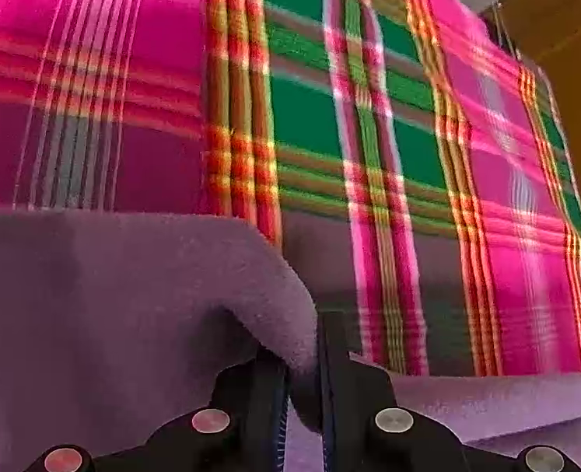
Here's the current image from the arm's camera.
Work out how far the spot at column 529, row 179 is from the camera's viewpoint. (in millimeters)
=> About 323 millimeters.
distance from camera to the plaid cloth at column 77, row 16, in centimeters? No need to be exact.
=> About 16 centimeters.
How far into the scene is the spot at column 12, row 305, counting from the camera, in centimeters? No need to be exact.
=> About 11 centimeters.
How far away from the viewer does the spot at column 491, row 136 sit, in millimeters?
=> About 307 millimeters.
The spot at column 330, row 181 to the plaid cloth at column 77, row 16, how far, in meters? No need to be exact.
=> About 0.13 meters.
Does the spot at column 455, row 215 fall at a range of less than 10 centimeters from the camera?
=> No.
